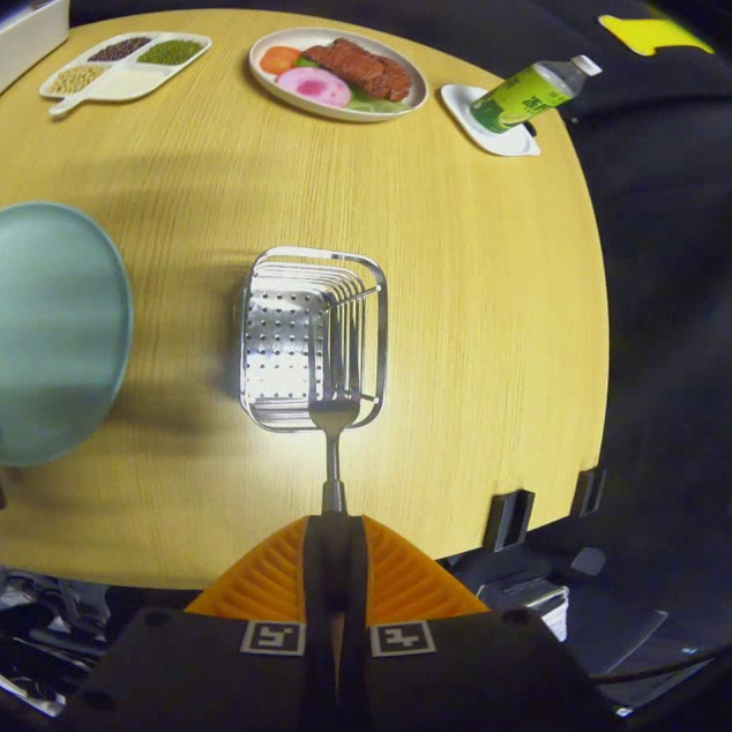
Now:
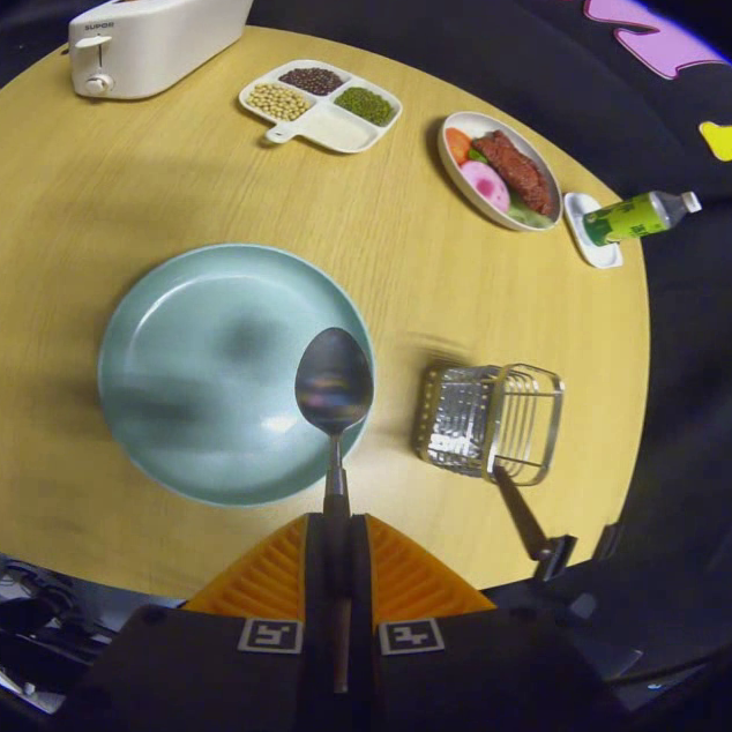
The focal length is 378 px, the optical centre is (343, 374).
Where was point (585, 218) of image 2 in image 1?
[472, 106]
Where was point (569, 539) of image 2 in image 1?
[527, 495]
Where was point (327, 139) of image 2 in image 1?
[115, 93]
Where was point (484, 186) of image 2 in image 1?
[310, 87]
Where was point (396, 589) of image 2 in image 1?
on the gripper
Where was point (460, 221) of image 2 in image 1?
[277, 126]
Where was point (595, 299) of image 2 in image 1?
[507, 193]
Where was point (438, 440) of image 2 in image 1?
[247, 383]
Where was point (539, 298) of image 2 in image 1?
[408, 192]
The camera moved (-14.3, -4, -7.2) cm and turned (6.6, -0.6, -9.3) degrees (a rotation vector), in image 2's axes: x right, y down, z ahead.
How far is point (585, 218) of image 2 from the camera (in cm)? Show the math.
Match in image 1: (472, 106)
Lens distortion: too large to triangulate
Depth by eye: about 42.5 cm
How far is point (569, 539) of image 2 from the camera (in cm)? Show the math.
Match in image 1: (527, 495)
Lens distortion: too large to triangulate
Depth by eye: about 43.0 cm
